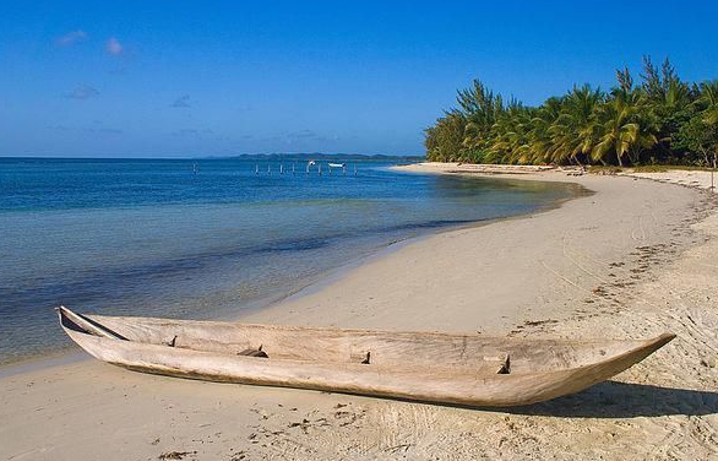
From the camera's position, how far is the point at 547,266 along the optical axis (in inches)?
403

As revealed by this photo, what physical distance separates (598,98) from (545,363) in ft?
166

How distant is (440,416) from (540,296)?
423cm

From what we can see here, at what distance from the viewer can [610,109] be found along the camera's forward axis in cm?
4465

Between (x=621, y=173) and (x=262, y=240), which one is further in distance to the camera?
(x=621, y=173)

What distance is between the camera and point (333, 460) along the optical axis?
3.76 meters

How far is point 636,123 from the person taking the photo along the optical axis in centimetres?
4289

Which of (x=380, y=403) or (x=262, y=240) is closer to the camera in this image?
(x=380, y=403)

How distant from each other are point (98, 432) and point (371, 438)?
2.04 metres

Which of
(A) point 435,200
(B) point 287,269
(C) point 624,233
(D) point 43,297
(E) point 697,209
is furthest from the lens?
(A) point 435,200

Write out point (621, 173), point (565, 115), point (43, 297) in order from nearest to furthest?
point (43, 297) < point (621, 173) < point (565, 115)

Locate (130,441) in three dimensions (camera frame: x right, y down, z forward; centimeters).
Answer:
(-163, 151, 411)

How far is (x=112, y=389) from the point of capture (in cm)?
518

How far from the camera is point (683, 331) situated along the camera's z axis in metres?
6.05

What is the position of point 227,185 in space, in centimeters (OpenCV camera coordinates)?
(-1184, -401, 5221)

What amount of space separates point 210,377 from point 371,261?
23.7ft

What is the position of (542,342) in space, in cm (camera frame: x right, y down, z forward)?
(140, 86, 444)

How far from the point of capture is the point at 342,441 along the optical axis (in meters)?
4.02

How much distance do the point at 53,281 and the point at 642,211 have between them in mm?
16777

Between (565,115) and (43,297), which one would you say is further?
(565,115)

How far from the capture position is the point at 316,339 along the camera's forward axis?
522 cm

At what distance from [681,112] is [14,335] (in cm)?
4519

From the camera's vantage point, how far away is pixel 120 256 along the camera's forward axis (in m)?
13.3
